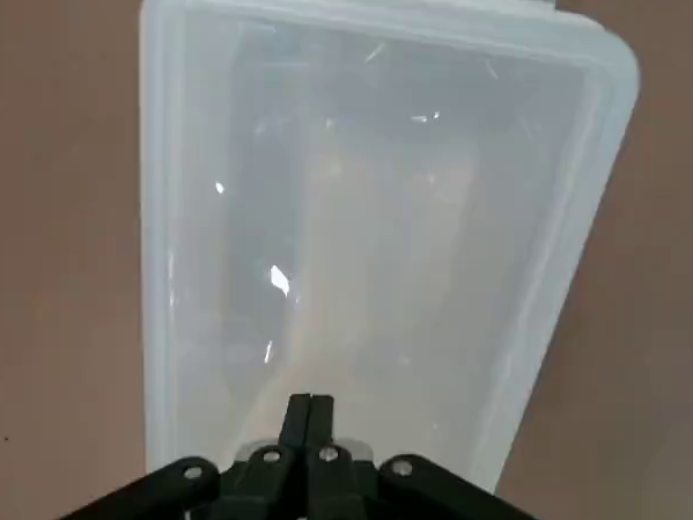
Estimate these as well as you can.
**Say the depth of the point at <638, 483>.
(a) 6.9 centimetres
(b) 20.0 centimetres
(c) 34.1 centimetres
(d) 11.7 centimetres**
(c) 34.1 centimetres

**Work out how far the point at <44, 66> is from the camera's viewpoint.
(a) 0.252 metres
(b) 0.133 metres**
(a) 0.252 metres

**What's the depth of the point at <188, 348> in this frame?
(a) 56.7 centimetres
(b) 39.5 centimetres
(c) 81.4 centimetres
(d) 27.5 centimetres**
(d) 27.5 centimetres

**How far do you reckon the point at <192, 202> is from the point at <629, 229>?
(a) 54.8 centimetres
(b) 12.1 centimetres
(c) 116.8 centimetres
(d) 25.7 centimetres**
(d) 25.7 centimetres

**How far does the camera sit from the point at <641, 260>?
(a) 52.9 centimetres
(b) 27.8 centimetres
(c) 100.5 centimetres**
(b) 27.8 centimetres

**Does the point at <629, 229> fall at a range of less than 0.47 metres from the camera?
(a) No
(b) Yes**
(b) Yes

